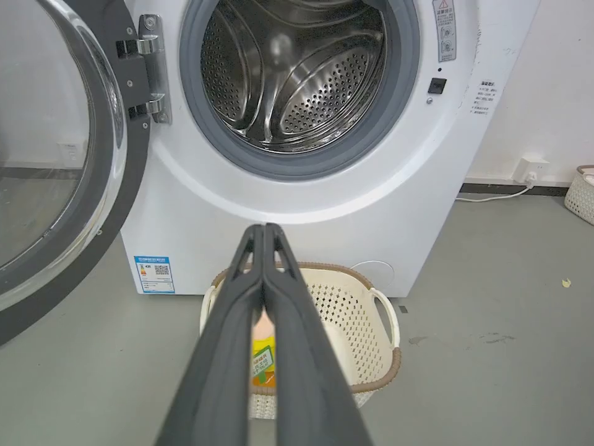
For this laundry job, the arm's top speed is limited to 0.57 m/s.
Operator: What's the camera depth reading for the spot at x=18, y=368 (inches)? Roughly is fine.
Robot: 20
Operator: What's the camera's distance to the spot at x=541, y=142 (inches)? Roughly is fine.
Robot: 45
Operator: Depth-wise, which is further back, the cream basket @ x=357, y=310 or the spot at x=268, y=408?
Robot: cream basket @ x=357, y=310
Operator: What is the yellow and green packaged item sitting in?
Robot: It is sitting in the cream basket with the brown rim.
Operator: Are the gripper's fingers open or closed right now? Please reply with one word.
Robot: Closed
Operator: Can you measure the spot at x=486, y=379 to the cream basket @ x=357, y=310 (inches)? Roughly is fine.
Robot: 11
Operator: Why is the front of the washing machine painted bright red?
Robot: The front of the washing machine is white, not red.
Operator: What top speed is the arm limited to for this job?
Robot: The arm is limited to a top speed of 0.57 m/s.
